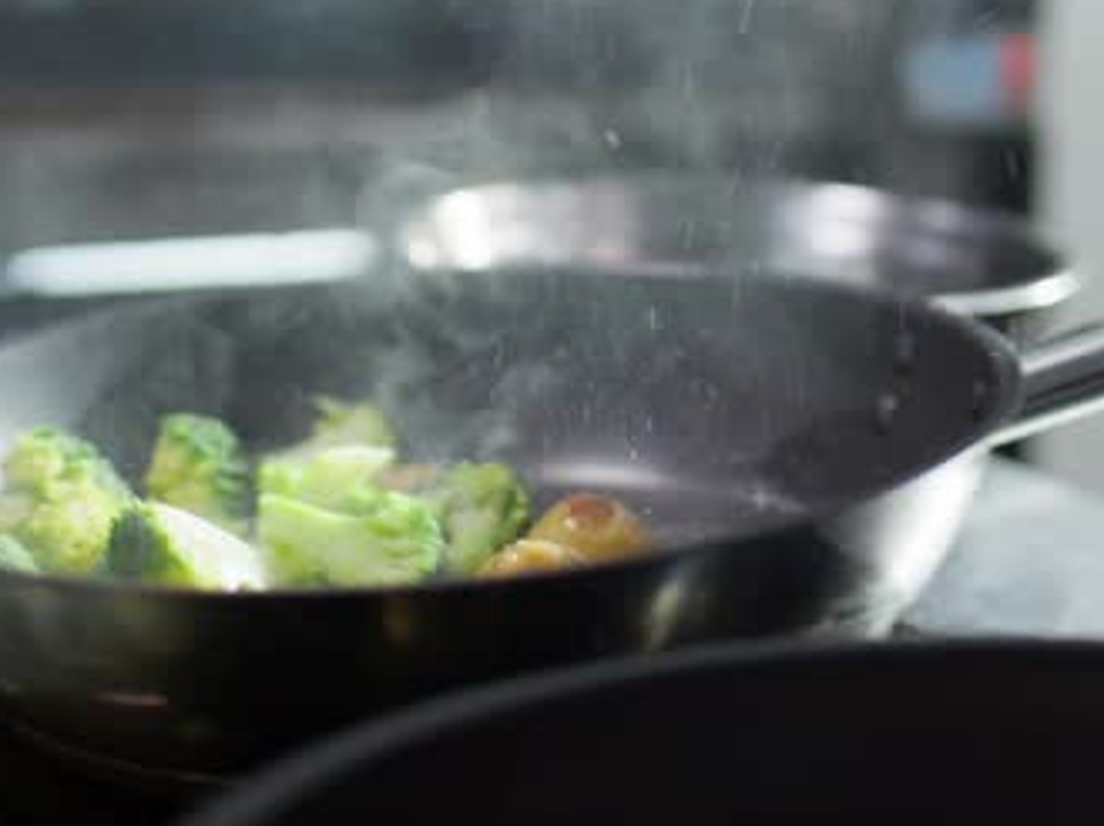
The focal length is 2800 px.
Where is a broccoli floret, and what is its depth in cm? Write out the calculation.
Pixel: (347, 542)
Endpoints: (256, 535), (441, 545)
Size in pixels = √((441 - 256)² + (545 - 535)²) = 185 px
Real size ≈ 4.1 cm
Depth = focal length · real size / size in pixels = 2800 · 4.1 / 185 = 62.1 cm
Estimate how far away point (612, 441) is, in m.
0.760
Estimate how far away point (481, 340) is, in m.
0.757
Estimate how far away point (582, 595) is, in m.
0.529
